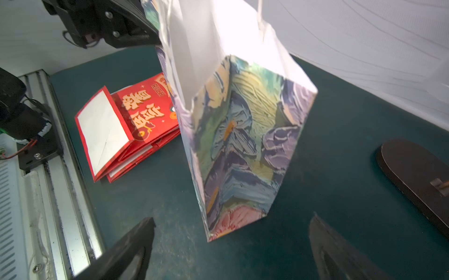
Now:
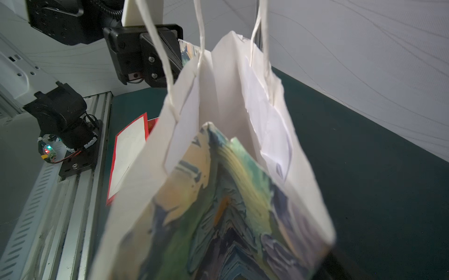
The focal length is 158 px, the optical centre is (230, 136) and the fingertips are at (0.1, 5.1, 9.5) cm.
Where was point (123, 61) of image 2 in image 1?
[77, 20]
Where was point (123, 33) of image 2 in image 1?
out of view
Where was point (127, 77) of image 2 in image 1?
[85, 39]
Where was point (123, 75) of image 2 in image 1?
[81, 37]
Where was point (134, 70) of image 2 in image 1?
[90, 30]
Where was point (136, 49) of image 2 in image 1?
[89, 4]
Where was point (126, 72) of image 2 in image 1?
[83, 33]
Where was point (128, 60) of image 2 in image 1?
[82, 19]
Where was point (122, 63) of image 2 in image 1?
[77, 23]
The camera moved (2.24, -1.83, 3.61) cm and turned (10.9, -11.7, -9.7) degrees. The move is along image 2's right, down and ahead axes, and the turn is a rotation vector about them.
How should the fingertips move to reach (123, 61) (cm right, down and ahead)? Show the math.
Same point in image 1: (77, 20)
Lens distortion: small
Without the rotation = (77, 20) rotated by (-10.9, 11.7, 9.7) degrees = (155, 57)
Shift in x = 155 - 123 = 32 px
Pixels from centre = 155 - 230 = -75 px
Depth = (focal length · move right - pixels from centre · move ahead) / shift = (158 · 2.24 - (-75) · 3.61) / 32 = (353.92 - (-270.75)) / 32 = 624.67 / 32 = 19.5 cm
Right of the camera ≈ -13.2 cm
Down from the camera ≈ -8.7 cm
From the fingertips = (right, down, depth) - fingertips = (-13.2, -8.7, 19.5) - (0.1, 5.1, 9.5) = (-13.3, -13.8, 10.0) cm
If I closed now, would that point be between the fingertips? no
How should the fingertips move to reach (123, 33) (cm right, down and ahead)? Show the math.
Same point in image 1: out of view, so can't triangulate
Estimated depth ≈ 19.2 cm
Right of the camera ≈ -13.0 cm
Down from the camera ≈ -11.8 cm
From the fingertips = (right, down, depth) - fingertips = (-13.0, -11.8, 19.2) - (0.1, 5.1, 9.5) = (-13.1, -16.9, 9.7) cm
If I closed now, would that point be between the fingertips? no
